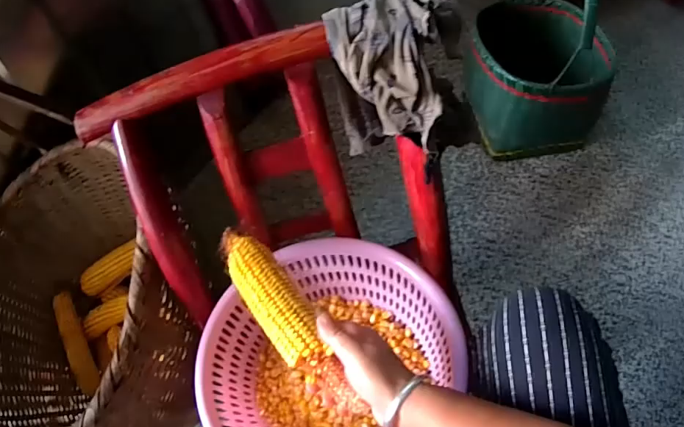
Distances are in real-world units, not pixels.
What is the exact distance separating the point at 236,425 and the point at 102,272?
514 millimetres

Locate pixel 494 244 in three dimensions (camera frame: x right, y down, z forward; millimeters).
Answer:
(294, 59, 843)

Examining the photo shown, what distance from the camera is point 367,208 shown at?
918 mm

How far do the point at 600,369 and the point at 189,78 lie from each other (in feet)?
1.456

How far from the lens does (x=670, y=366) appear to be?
2.166ft

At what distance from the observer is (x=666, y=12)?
1.101 m

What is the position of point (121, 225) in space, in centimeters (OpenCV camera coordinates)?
(-43.7, 1.0, 81.4)

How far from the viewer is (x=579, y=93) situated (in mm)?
688

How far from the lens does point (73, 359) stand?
0.762 m

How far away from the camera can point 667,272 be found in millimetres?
748

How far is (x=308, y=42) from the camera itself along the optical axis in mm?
393

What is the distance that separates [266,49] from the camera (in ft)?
1.287

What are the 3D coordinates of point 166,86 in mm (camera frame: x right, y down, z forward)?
(-173, -122, 401)

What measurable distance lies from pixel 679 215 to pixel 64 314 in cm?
131.6

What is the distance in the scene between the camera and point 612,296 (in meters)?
0.751
